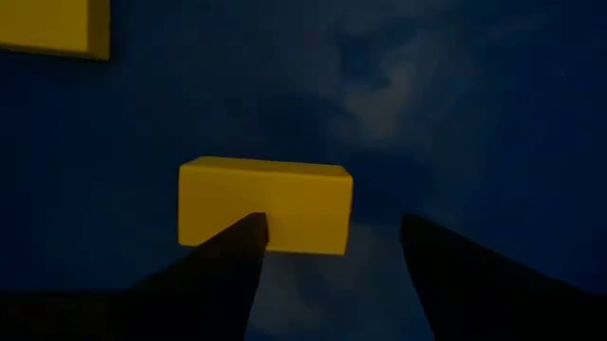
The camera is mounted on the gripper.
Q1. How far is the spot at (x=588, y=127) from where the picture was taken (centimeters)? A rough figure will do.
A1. 13 centimeters, roughly.

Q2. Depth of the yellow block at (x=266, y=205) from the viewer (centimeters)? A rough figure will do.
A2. 11 centimeters or so.

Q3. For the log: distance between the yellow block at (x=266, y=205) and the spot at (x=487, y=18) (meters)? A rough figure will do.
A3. About 0.12 meters.

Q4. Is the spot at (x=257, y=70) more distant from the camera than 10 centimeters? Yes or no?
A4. yes

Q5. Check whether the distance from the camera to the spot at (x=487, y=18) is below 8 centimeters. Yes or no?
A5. no

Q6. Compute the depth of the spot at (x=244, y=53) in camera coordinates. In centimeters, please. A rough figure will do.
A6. Around 13 centimeters.

